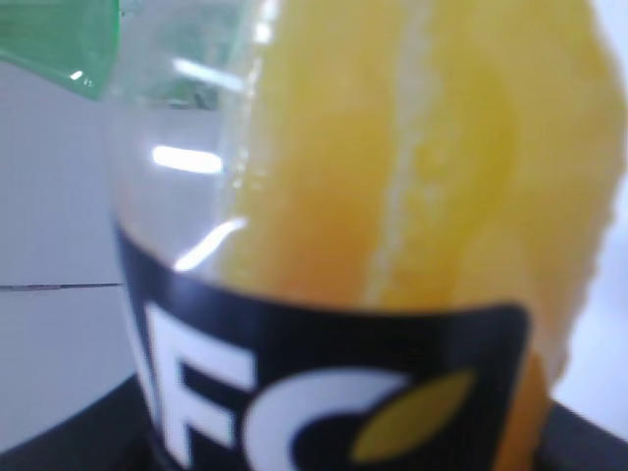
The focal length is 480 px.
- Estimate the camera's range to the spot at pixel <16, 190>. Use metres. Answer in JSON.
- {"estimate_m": 0.394}
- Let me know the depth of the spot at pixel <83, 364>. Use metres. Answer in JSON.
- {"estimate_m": 0.418}
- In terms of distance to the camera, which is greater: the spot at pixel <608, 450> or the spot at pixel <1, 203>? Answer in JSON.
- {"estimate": "spot at pixel <1, 203>"}
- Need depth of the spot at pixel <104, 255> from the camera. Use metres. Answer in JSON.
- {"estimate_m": 0.415}
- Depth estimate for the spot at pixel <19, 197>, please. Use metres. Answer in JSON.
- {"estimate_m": 0.395}
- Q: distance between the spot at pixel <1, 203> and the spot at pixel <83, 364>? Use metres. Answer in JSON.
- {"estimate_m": 0.150}
